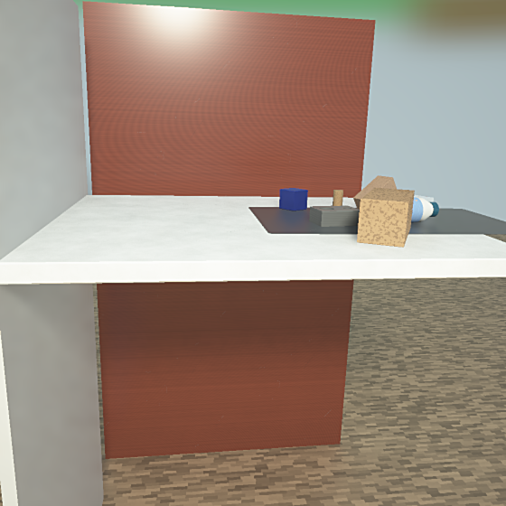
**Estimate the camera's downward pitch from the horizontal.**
~14 degrees.

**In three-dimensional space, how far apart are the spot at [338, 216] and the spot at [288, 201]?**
~18.8 cm.

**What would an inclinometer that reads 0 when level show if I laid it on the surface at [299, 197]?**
~90 degrees.

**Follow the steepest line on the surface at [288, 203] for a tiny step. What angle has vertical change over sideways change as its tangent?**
~90 degrees.

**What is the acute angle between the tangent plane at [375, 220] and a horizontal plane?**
~90 degrees.

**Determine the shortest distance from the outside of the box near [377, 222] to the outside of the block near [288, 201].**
~19.0 cm.

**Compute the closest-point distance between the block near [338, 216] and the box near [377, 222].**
~1.7 cm.

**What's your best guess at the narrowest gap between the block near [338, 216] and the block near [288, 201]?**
~11.5 cm.

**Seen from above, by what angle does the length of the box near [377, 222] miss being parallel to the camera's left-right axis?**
~70 degrees.

